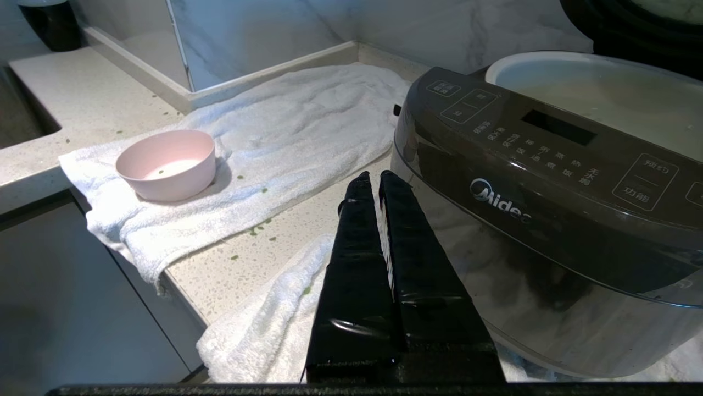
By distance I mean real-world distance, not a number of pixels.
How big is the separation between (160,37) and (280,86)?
20.7 centimetres

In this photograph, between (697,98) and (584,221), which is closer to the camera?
(584,221)

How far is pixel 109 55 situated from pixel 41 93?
163 millimetres

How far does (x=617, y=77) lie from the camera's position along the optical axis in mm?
388

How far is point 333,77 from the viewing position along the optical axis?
0.71m

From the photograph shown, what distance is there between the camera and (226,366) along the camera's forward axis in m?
0.29

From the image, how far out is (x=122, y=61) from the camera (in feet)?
2.35

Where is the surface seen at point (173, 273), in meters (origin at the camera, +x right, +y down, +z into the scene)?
(-0.186, 0.077, 0.369)

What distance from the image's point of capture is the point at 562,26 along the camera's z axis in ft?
1.72

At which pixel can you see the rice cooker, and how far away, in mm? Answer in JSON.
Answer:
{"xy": [549, 181], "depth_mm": 193}

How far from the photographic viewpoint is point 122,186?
0.46 meters

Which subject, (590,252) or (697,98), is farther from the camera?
(697,98)

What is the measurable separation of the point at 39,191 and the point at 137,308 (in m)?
0.35

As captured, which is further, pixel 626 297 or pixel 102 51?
pixel 102 51

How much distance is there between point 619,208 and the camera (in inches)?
6.97

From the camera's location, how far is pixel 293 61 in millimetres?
697

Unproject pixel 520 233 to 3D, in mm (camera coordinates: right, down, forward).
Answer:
(101, 20, 207)

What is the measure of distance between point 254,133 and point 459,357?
540 millimetres
